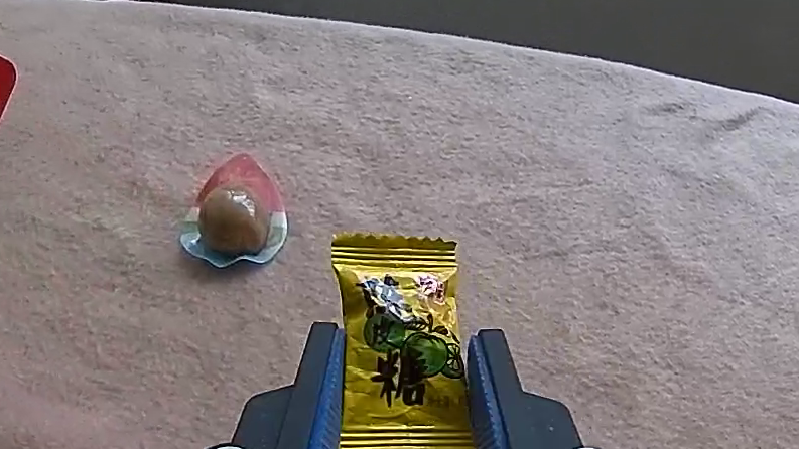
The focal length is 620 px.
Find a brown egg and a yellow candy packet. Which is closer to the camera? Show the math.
Brown egg: at (236, 220), depth ≈ 21.2 cm
Yellow candy packet: at (404, 407), depth ≈ 11.2 cm
Depths: 11.2 < 21.2
Closer to the camera: yellow candy packet
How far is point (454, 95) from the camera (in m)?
0.275
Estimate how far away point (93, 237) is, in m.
0.226
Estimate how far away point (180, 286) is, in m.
0.211
